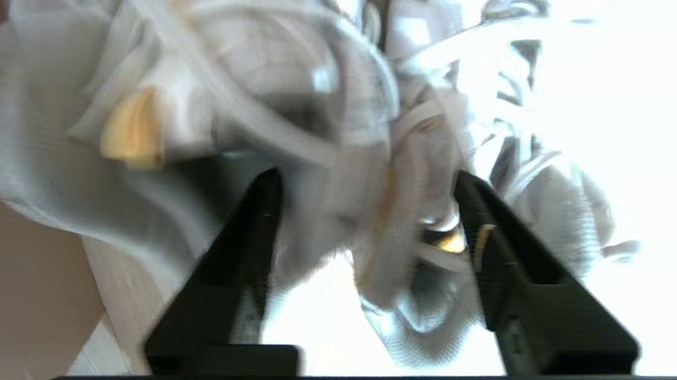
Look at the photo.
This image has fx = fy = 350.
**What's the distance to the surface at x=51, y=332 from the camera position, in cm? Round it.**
The surface at x=51, y=332 sits about 26 centimeters away.

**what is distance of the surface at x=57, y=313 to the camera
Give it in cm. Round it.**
That's 26 centimeters.

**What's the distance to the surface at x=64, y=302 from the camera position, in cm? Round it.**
Approximately 27 centimeters.

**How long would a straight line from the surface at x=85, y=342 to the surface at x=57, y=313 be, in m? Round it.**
Straight line: 0.04 meters.

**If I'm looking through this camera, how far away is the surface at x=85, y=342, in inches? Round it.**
Approximately 11 inches.

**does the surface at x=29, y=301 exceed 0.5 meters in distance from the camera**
no

